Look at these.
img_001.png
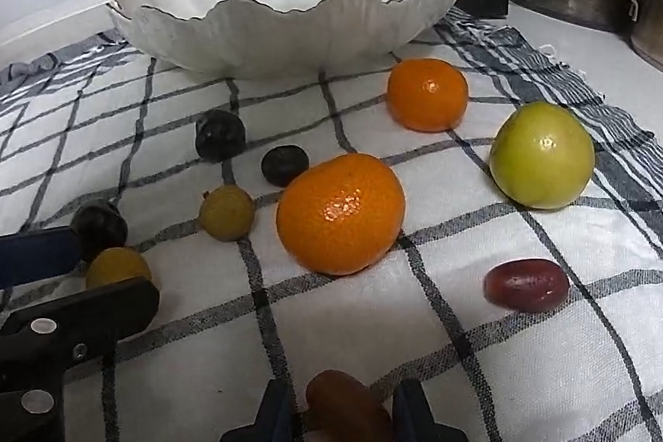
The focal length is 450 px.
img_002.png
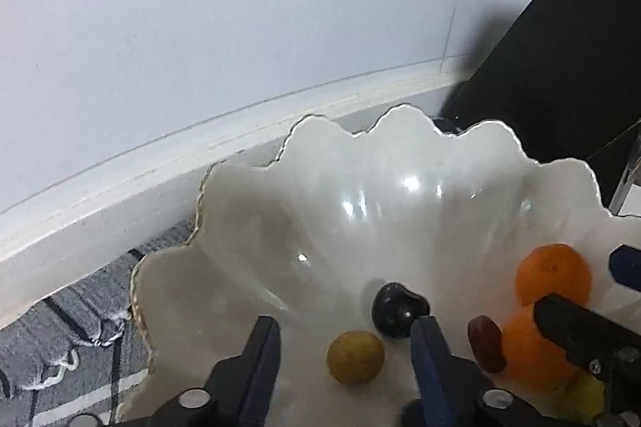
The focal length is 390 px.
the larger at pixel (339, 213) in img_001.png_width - 4.6 cm
